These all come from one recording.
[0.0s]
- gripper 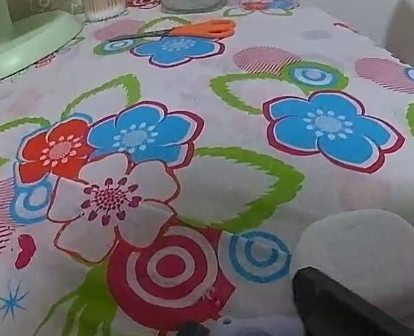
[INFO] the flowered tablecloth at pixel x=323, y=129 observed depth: 20.8 centimeters
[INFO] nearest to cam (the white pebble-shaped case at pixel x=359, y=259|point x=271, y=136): the white pebble-shaped case at pixel x=359, y=259
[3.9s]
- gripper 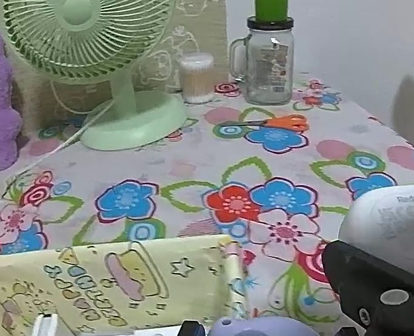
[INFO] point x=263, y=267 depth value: 31.4 centimeters
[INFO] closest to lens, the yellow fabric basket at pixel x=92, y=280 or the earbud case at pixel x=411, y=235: the earbud case
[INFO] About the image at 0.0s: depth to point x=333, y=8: 59.8 centimeters
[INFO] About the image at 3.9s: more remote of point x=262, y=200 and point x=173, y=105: point x=173, y=105
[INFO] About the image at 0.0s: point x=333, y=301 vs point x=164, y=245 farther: point x=164, y=245
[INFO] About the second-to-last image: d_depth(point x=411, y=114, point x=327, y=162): 3.4 centimeters
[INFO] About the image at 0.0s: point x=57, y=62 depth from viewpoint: 33.8 centimeters
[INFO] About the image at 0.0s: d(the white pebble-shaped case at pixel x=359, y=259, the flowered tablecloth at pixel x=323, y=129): 10.6 centimeters
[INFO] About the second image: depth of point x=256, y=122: 54.6 centimeters
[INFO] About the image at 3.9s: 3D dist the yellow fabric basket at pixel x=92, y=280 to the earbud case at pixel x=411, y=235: 19.2 centimeters
